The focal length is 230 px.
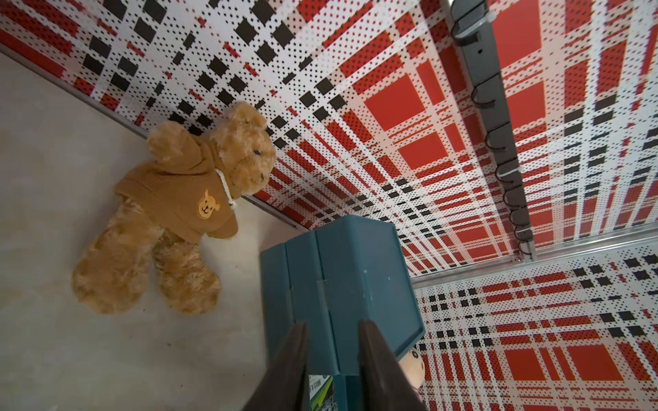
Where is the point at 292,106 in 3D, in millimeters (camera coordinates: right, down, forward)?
(-61, -147, 372)

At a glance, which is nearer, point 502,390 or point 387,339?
point 387,339

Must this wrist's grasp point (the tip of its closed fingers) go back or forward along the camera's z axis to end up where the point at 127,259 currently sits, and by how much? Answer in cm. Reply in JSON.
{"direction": "forward", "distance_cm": 15.6}

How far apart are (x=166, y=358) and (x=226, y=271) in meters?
0.134

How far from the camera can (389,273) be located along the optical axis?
0.395 m

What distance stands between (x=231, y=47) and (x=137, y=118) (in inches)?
8.69

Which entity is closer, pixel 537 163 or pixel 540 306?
pixel 537 163

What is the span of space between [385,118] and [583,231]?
657 millimetres

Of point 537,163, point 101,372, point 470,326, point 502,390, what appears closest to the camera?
point 101,372

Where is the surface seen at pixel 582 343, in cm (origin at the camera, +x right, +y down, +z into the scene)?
(64.1, 33.5, 58.4)

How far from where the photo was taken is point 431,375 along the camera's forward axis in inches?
29.50

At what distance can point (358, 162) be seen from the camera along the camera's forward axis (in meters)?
0.462

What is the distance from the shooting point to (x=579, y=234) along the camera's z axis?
0.619 meters

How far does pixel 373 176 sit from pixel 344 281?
0.232m

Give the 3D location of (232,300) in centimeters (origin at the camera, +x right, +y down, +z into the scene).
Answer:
(-16.8, 15.7, 39.5)

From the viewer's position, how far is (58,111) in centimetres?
30.5

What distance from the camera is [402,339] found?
1.168ft

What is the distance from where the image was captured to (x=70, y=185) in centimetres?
28.8

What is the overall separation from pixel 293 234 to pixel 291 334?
1.639 ft

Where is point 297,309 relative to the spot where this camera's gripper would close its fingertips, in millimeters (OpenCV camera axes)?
(-54, 116, 287)

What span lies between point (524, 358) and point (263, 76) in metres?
0.908

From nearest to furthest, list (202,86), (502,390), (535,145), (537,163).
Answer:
(202,86)
(535,145)
(537,163)
(502,390)

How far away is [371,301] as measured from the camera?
0.319 m

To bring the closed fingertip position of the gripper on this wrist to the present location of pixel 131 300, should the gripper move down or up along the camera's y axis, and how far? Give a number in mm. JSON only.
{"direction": "down", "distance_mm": 49}

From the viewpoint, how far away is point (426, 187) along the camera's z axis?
0.508 metres

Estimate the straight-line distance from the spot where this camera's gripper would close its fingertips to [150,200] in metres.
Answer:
0.282

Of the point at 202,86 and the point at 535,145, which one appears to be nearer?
the point at 202,86
